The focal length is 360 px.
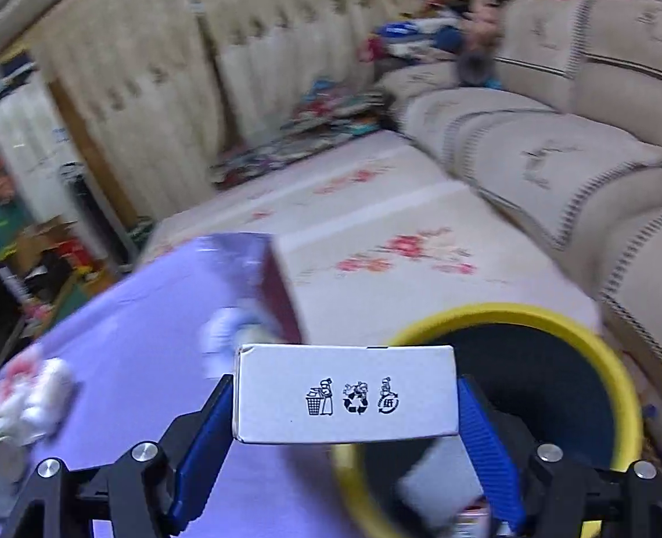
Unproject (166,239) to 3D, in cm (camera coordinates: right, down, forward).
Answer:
(-106.3, -20.3, 213.1)

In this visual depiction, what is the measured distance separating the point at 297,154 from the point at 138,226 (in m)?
1.350

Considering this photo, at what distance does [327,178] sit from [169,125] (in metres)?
1.424

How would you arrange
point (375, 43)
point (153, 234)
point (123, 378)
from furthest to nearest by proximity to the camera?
1. point (153, 234)
2. point (375, 43)
3. point (123, 378)

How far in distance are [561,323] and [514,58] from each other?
1778 mm

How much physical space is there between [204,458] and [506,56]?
204.8cm

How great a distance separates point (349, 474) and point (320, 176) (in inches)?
73.21

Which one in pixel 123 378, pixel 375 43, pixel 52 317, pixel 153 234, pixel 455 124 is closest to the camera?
pixel 123 378

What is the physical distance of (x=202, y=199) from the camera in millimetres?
2699

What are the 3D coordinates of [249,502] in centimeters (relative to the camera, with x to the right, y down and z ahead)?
(-5.2, 14.3, 18.2)

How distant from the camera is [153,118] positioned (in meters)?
2.299

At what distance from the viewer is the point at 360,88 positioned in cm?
243.5

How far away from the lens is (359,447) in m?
0.246

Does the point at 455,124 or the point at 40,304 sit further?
the point at 40,304

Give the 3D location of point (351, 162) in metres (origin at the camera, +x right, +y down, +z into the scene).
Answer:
(0.114, -0.608, 1.973)

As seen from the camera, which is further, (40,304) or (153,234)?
(153,234)

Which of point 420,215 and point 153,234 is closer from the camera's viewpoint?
point 420,215

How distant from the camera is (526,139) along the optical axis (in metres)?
0.944

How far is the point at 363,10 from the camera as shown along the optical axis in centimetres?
209.8

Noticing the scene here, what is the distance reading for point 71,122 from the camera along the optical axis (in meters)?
2.002

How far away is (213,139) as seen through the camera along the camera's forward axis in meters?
2.498

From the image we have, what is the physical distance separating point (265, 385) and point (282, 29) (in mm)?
2730

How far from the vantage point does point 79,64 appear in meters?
1.885
